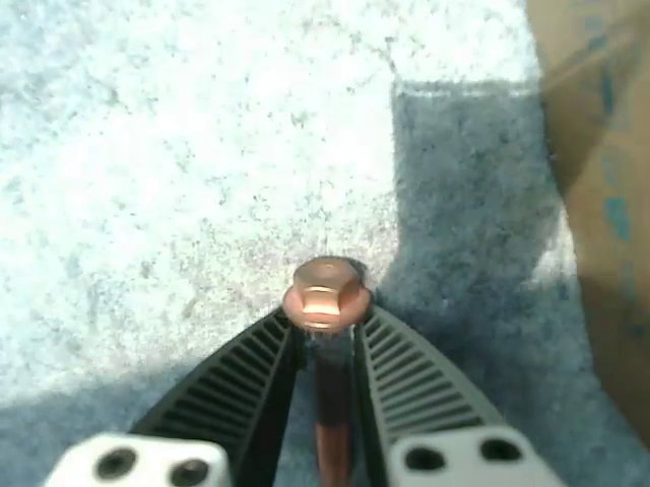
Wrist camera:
Which one's further back, the spot at pixel (434, 52) or the spot at pixel (21, 323)?
Answer: The spot at pixel (21, 323)
How far is the spot at pixel (118, 410) away from the spot at pixel (21, 323)? Report lengths in metres.
Answer: 0.034 meters
Depth to the spot at pixel (118, 410), please. Report lengths in metres.
Answer: 0.126 meters
Please identify which of the spot at pixel (42, 260) and the spot at pixel (592, 134) is nearest the camera.
Answer: The spot at pixel (592, 134)
